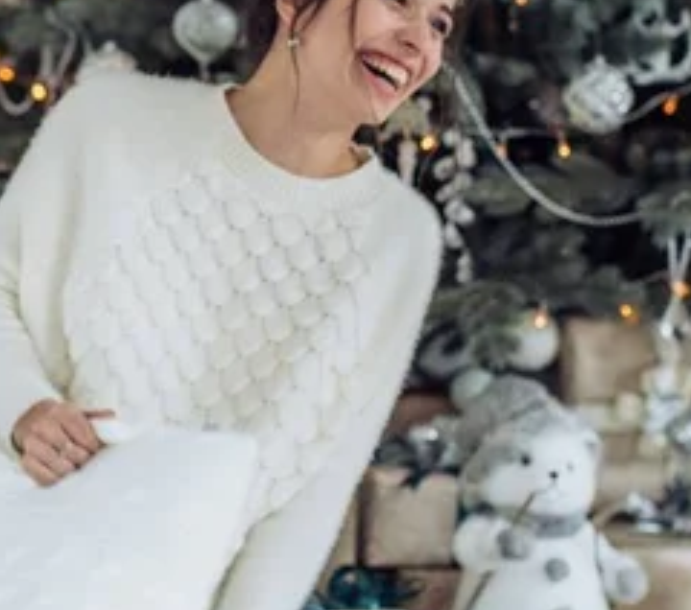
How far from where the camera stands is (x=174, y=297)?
253 cm

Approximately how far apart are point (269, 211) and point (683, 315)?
1.16 m

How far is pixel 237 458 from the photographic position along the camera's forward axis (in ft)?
7.49

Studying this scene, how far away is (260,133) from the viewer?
258 cm

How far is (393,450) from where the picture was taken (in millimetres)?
3492

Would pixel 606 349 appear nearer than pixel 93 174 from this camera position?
No

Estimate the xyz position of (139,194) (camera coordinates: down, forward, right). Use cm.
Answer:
(-10, 255, -19)

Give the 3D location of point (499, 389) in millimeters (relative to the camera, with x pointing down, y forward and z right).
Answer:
(105, 3383, 190)

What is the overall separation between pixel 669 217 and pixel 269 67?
0.99 metres

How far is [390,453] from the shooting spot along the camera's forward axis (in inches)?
137

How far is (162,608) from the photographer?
218cm

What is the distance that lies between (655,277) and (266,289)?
111 centimetres

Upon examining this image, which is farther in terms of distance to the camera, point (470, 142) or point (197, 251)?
point (470, 142)

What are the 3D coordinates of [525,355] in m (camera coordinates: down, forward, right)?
(0.07, 3.57, 0.23)

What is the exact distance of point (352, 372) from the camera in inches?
98.5

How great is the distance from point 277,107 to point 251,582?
1.57 ft

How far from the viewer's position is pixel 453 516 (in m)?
3.41

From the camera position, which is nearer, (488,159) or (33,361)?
(33,361)

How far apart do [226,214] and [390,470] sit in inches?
36.9

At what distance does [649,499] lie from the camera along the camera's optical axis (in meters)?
3.60

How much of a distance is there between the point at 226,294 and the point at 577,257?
105 centimetres
